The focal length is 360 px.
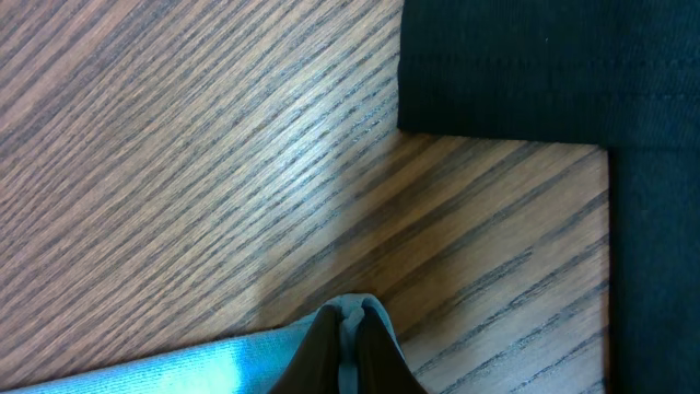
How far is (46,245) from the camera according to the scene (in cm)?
11.1

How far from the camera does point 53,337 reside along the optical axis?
11.3 centimetres

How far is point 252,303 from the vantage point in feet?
0.34

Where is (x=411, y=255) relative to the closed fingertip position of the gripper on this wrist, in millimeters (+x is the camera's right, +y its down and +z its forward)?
(18, -19, 1)

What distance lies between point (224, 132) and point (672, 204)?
0.369 ft

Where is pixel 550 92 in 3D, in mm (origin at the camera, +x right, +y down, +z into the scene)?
(46, -24, 80)

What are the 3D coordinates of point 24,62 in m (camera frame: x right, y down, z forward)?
(-0.097, -0.040, 0.106)

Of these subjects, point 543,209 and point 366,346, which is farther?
point 543,209

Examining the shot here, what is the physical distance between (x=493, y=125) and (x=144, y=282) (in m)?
0.11

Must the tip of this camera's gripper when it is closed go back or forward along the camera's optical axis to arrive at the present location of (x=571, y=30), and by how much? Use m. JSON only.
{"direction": "back", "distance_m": 0.017}

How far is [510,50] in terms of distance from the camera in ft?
0.27

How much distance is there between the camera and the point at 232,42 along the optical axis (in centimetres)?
9.7

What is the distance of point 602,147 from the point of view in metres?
0.09

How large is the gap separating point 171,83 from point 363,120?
0.184ft

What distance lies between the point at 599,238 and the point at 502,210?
0.03 metres

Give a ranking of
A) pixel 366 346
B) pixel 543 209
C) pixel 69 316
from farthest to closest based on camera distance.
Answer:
pixel 69 316 > pixel 543 209 > pixel 366 346

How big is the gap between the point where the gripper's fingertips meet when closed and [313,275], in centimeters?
1.6

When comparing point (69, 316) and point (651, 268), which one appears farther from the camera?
point (69, 316)

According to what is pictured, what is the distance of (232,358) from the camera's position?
0.10 m

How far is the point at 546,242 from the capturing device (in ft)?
0.30

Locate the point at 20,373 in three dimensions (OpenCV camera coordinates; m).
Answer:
(-0.108, 0.059, 0.116)

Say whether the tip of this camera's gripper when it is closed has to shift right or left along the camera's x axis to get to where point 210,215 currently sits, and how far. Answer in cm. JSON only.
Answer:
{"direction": "left", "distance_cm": 3.9}

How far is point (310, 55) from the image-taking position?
94 millimetres

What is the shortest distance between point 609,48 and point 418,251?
0.207ft

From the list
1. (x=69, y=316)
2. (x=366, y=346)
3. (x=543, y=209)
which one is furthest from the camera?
(x=69, y=316)

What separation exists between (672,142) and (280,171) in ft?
0.30

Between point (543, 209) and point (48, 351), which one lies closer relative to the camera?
point (543, 209)
